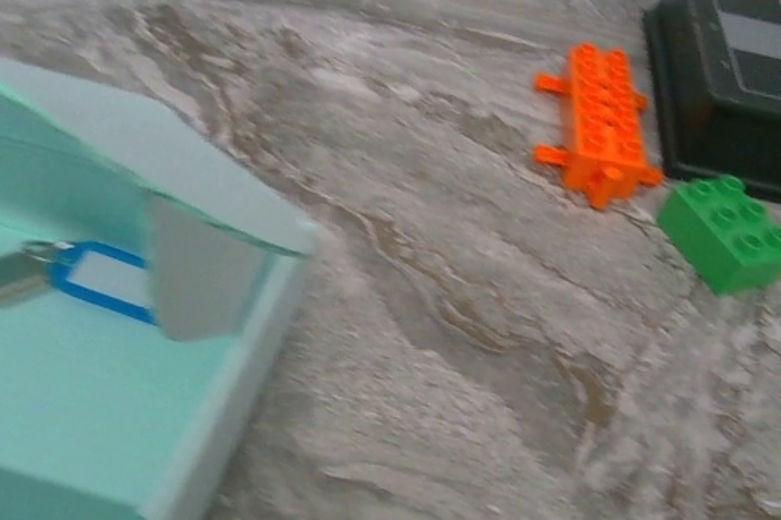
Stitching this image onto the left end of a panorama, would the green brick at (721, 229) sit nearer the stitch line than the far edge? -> yes
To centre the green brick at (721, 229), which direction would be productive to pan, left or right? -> right
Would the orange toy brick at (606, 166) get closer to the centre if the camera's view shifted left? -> no
